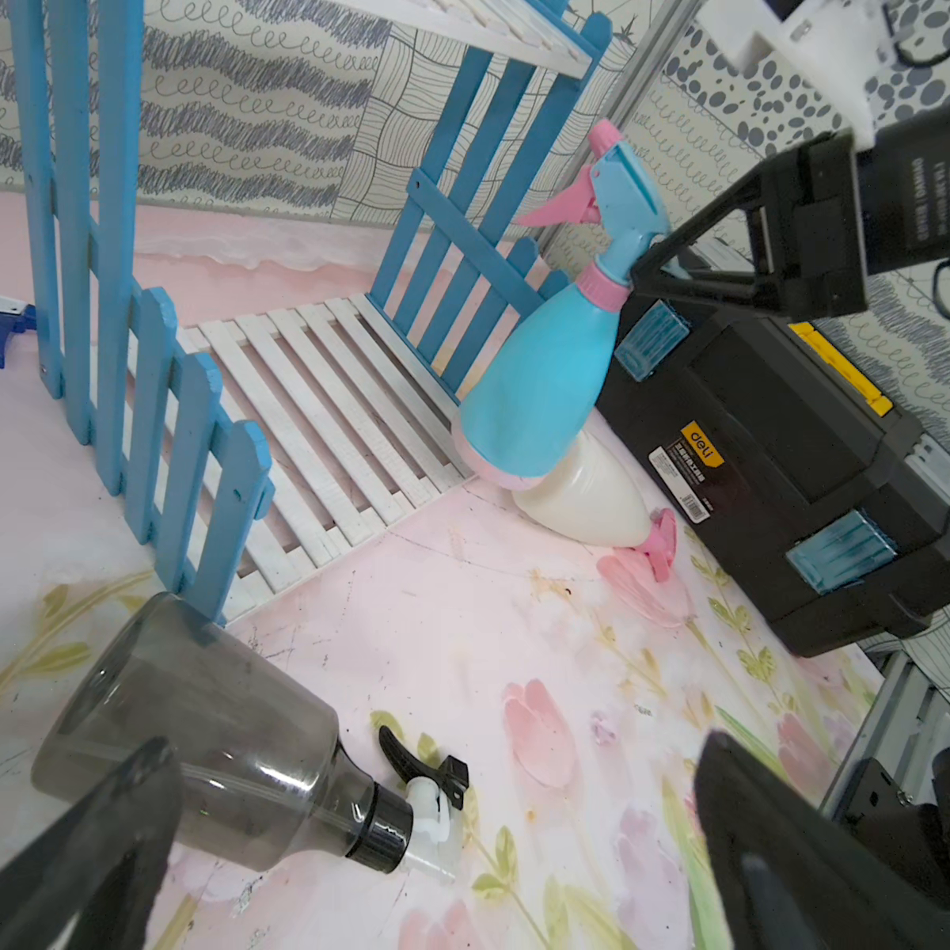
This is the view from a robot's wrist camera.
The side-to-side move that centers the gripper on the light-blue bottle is 60 millimeters to the right.
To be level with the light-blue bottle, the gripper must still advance 265 millimeters.
